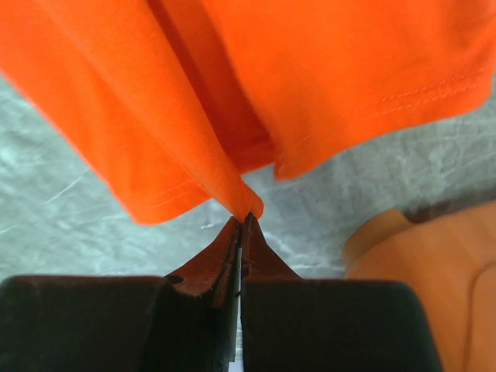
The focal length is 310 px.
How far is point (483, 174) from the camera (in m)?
0.200
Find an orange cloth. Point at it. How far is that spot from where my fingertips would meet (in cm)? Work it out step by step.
Where the fingertips would meet: at (243, 222), depth: about 14.9 cm
Orange cloth: at (180, 96), depth: about 12.1 cm
Forward = object depth - fingertip depth = 12.1 - 14.9 = -2.8 cm
Right of the fingertips: about -2.4 cm
Down from the fingertips: about -5.4 cm
Total distance = sqrt(forward^2 + right^2 + down^2) = sqrt((-2.8)^2 + (-2.4)^2 + (-5.4)^2) = 6.5 cm
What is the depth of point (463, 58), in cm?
13.5
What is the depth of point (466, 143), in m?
0.182
